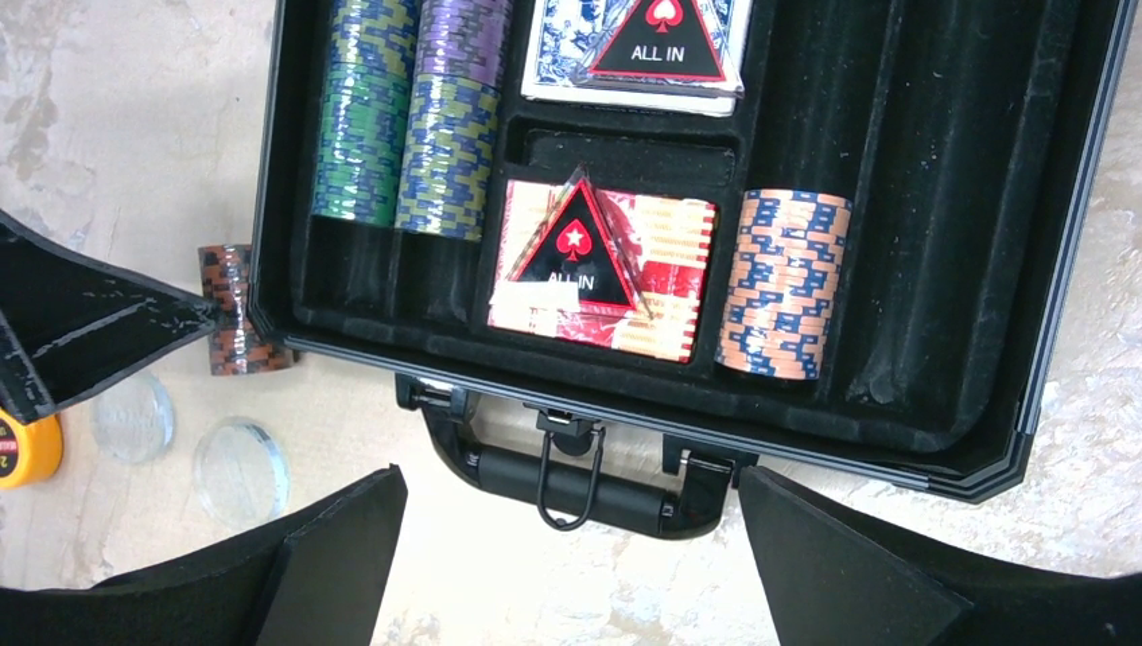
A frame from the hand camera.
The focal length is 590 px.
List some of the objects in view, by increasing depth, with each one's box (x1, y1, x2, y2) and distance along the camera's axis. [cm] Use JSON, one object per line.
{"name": "brown poker chip stack", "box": [716, 190, 852, 381], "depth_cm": 20.8}
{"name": "black poker chip case", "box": [250, 0, 1135, 538], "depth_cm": 22.2}
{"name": "black triangular all-in button", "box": [590, 0, 726, 82], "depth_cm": 23.0}
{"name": "black triangular all-in button", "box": [512, 179, 636, 316], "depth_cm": 24.2}
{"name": "red playing card deck", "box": [489, 175, 716, 362], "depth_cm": 24.3}
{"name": "purple poker chip stack", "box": [396, 0, 512, 241], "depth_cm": 24.7}
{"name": "green poker chip stack", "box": [311, 0, 417, 226], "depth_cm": 25.7}

